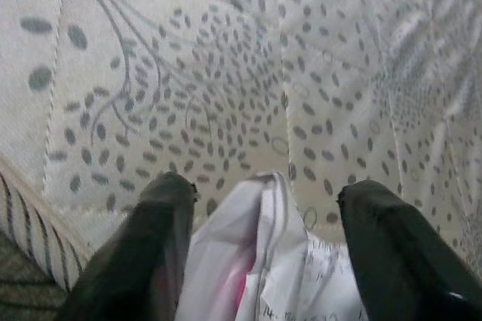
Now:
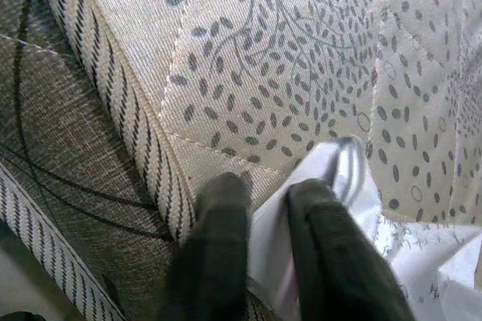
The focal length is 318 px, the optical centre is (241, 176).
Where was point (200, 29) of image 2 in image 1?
[73, 104]
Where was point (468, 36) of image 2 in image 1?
[387, 37]
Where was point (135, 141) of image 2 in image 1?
[11, 224]
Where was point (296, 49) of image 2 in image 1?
[186, 96]
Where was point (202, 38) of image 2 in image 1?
[76, 112]
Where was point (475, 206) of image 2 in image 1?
[432, 195]
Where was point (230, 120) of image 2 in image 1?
[124, 179]
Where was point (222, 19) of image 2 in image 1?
[96, 89]
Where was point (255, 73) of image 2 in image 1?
[143, 130]
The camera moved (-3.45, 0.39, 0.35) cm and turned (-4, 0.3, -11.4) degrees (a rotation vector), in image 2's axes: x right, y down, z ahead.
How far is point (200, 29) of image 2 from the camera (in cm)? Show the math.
Same point in image 1: (73, 104)
Lens distortion: small
Without the rotation = (73, 104) rotated by (4, -0.3, 11.4) degrees = (87, 47)
Disparity in x = 87 − 200 = -113 px
Pixels from centre = 87 − 241 = -154 px
Depth = (focal length × move right − pixels from centre × move ahead) ÷ disparity = (318 × (-3.45) − (-154) × 0.35) ÷ (-113) = (-1097.1 − (-53.9)) ÷ (-113) = -1043.2 ÷ (-113) = 9.2 cm
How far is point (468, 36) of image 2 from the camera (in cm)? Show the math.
Same point in image 1: (387, 37)
Lens distortion: small
Without the rotation = (387, 37) rotated by (4, -0.3, 11.4) degrees = (417, 43)
Disparity in x = 417 − 468 = -51 px
Pixels from centre = 417 − 241 = 176 px
Depth = (focal length × move right − pixels from centre × move ahead) ÷ disparity = (318 × (-3.45) − 176 × 0.35) ÷ (-51) = (-1097.1 − 61.6) ÷ (-51) = -1158.7 ÷ (-51) = 22.7 cm
